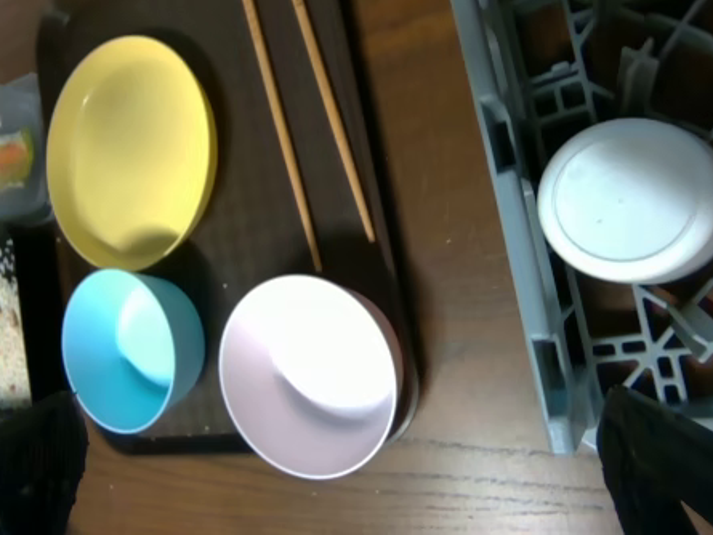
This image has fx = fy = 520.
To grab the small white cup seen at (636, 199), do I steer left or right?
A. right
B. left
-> A
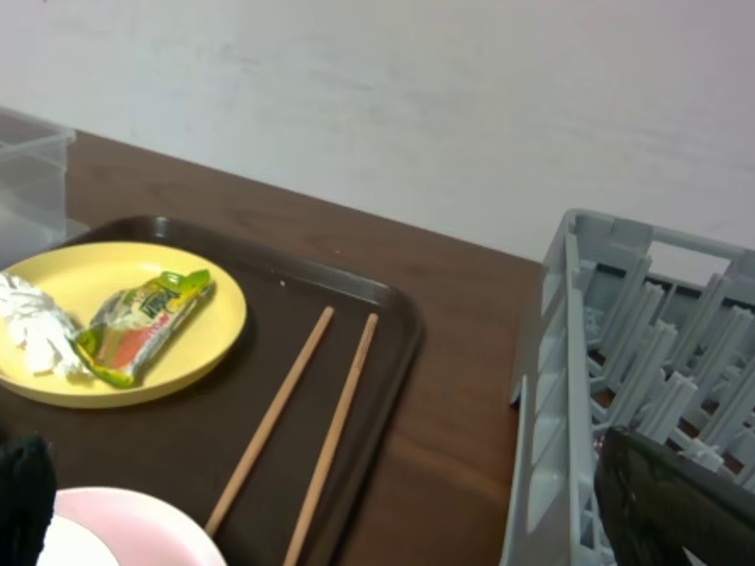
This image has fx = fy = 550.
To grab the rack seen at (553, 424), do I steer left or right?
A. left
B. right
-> B
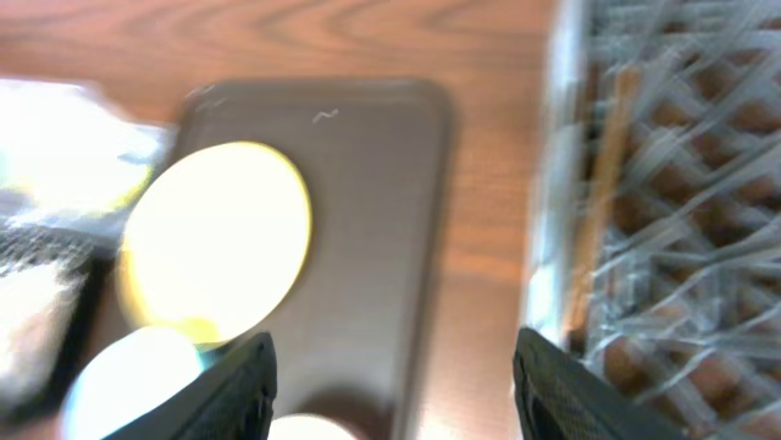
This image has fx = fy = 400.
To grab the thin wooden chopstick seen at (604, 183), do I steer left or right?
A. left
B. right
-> B
